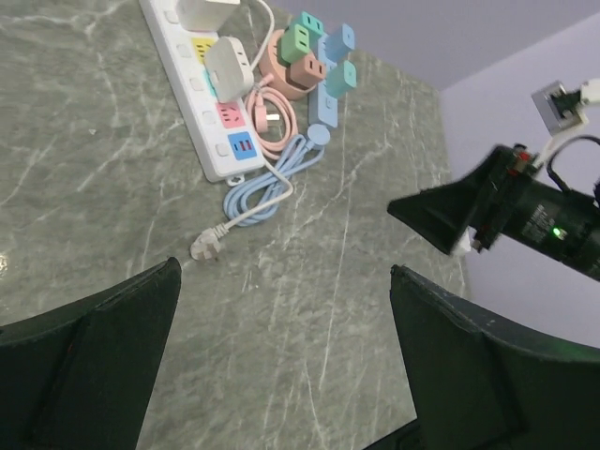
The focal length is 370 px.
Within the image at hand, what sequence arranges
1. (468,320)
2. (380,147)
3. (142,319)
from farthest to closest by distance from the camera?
1. (380,147)
2. (142,319)
3. (468,320)

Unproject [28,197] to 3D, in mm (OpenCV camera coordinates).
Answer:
(-248, -28, 333)

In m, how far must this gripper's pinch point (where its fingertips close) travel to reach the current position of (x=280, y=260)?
0.36

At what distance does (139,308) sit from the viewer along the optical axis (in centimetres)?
11.2

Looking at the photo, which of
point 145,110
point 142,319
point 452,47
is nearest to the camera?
point 142,319

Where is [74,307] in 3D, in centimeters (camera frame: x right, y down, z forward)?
(-5.9, 2.1, 9.6)

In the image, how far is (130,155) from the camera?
40.1 centimetres

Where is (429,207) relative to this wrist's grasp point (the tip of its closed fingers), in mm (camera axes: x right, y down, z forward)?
(126, -36, 186)

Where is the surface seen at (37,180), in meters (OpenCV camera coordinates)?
(-0.245, -0.044, 0.341)

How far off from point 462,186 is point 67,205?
0.37 m

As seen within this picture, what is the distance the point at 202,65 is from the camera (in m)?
0.45

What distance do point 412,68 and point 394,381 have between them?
2.181ft

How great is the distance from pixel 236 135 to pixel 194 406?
0.32 m

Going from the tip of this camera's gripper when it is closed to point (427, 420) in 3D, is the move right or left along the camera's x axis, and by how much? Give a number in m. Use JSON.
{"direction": "right", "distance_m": 0.043}

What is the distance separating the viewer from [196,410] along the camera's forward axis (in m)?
0.40

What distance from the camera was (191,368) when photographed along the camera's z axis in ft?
1.32

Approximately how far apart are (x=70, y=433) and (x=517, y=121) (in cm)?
94.3

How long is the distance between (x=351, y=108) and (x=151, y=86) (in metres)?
0.37

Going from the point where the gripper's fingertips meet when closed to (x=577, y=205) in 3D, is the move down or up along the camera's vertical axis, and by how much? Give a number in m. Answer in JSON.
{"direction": "up", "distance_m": 0.035}

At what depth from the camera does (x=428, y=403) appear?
10.5 cm

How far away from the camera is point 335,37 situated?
59.5cm

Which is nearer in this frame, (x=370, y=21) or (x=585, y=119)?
(x=585, y=119)

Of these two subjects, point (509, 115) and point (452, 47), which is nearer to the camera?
point (452, 47)

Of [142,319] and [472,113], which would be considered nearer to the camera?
[142,319]

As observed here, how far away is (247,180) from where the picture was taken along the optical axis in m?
0.50

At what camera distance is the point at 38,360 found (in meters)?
0.07

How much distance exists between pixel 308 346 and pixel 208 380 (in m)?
0.15
